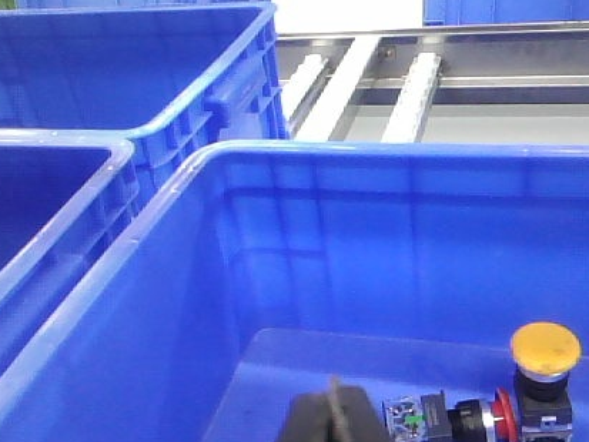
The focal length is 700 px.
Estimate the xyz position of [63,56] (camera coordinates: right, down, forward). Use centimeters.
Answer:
(-27.1, -19.3, 85.1)

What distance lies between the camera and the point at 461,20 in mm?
1314

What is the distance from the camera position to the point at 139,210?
0.50 metres

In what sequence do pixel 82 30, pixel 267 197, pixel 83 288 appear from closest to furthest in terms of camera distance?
pixel 83 288
pixel 267 197
pixel 82 30

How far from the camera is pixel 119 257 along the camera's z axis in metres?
0.37

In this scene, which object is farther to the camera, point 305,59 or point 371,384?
point 305,59

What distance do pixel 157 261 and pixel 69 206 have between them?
68 millimetres

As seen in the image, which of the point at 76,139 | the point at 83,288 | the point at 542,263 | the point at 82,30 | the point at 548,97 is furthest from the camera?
the point at 548,97

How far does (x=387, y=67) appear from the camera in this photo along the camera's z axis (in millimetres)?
1054

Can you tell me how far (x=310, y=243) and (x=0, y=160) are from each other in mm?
234

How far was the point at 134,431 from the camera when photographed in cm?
38.1

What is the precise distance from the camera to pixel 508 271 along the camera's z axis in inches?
17.69

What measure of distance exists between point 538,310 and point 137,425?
265 millimetres

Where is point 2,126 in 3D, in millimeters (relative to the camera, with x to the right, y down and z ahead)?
(-372, -120, 923)

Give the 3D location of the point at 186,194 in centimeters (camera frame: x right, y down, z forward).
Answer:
(-6.6, -1.6, 43.3)

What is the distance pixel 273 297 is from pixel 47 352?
8.90 inches

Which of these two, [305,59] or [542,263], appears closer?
[542,263]

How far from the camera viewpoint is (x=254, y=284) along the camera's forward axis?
51.8cm

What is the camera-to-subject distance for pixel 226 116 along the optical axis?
601mm

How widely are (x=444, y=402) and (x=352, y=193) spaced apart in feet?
0.47

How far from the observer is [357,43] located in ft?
3.38

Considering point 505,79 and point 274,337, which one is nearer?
point 274,337

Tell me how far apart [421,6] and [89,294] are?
113.7 cm
